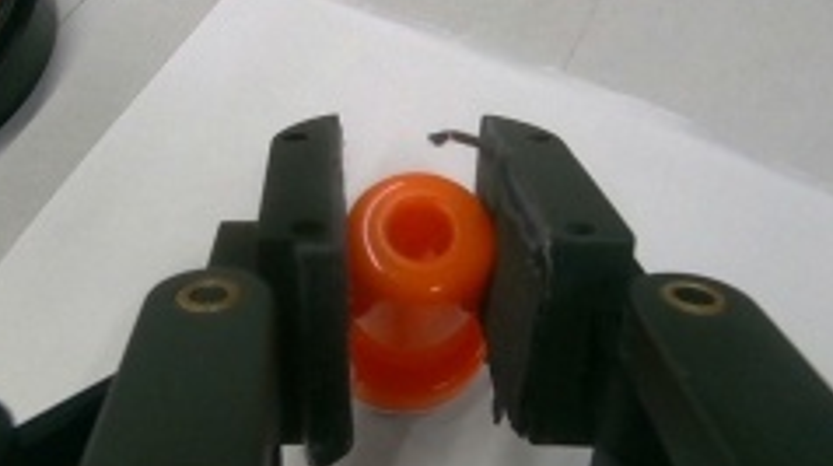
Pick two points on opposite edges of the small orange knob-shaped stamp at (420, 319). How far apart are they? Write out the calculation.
True size ~ 3.3 cm
Opposite edges: (420, 176), (420, 408)
Apparent size = 408 - 176 = 232 px
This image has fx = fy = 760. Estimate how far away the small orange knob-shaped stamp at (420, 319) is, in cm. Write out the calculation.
Depth = focal length * true size / apparent size = 760 * 3.3 / 232 = 10.8 cm
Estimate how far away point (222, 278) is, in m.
0.07
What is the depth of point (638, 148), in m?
0.13
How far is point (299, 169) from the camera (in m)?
0.09
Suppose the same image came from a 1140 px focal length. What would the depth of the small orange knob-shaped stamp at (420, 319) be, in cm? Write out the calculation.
Depth = focal length * true size / apparent size = 1140 * 3.3 / 232 = 16.2 cm
